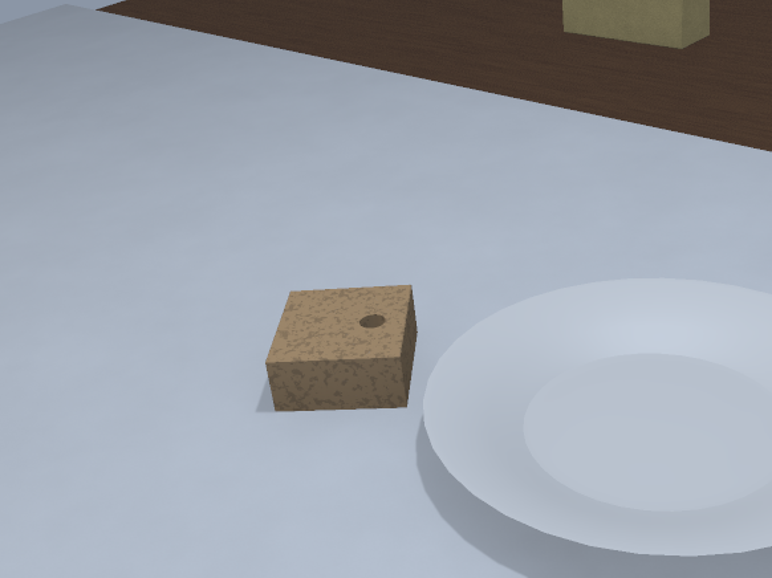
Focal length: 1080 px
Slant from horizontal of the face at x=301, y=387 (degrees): 90 degrees
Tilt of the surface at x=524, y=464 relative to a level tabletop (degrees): 24 degrees
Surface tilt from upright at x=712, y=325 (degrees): 66 degrees
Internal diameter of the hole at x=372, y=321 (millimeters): 12mm
